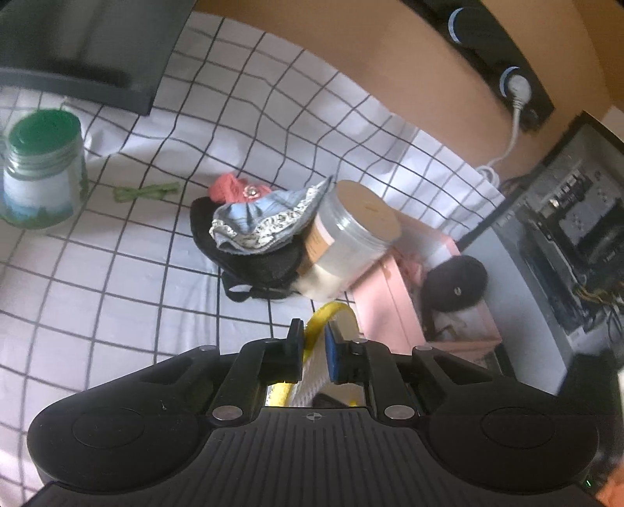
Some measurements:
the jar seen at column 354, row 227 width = 63 millimetres.
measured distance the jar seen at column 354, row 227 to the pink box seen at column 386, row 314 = 99 millimetres.
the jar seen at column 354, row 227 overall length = 118 millimetres.
